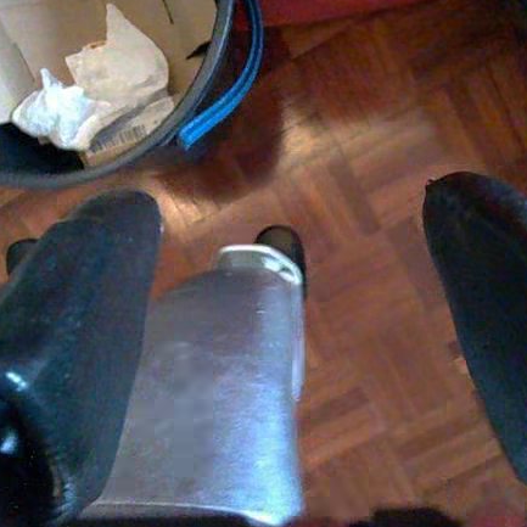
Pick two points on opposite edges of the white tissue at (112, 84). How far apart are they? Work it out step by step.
True size ~ 13.1 cm
Opposite edges: (54, 143), (154, 43)
Apparent size = sqrt((154 - 54)**2 + (143 - 43)**2) = 141 px
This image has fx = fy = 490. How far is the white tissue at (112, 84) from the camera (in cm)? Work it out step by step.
Depth = focal length * true size / apparent size = 490 * 13.1 / 141 = 45.5 cm
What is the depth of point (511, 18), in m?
0.57
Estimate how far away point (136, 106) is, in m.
0.47
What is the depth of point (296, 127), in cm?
61.1
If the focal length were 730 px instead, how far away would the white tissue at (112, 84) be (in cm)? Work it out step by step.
Depth = focal length * true size / apparent size = 730 * 13.1 / 141 = 67.8 cm
